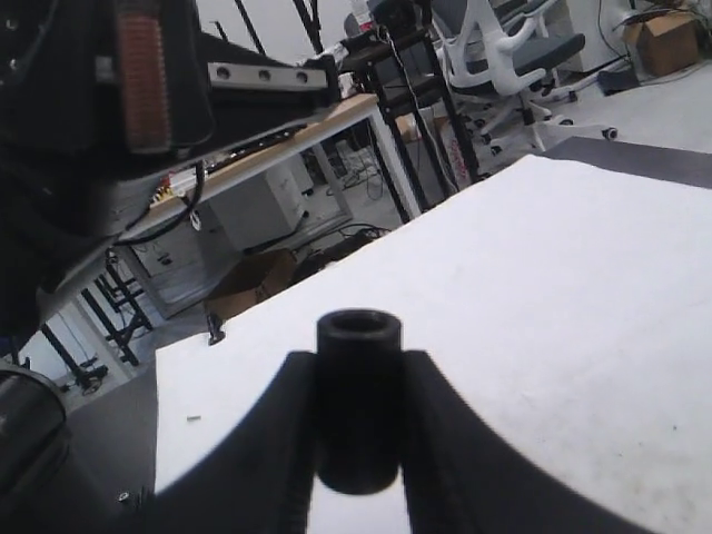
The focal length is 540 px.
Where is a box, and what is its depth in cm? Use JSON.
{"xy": [260, 277], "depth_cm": 209.6}
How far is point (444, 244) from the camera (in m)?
0.670
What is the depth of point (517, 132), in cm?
283.6
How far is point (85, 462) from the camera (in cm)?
57.6
